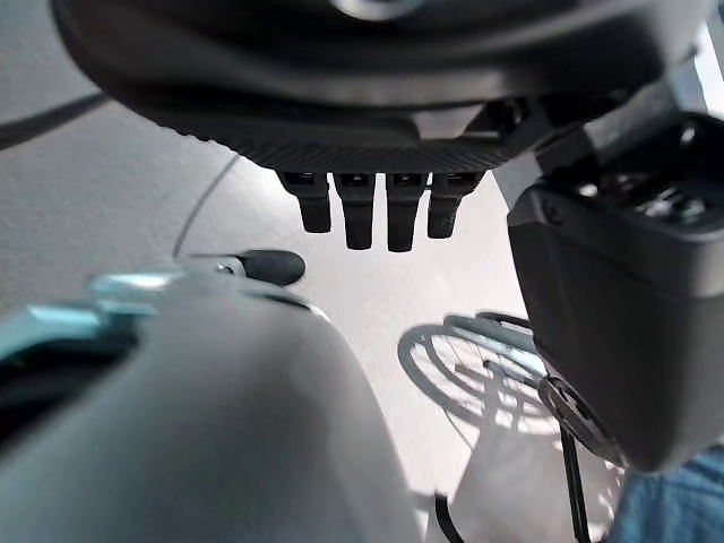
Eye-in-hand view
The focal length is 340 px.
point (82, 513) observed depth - 11.9 cm
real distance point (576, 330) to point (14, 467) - 19.2 cm
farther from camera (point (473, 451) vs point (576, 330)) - Point (473, 451)
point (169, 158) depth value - 57.4 cm
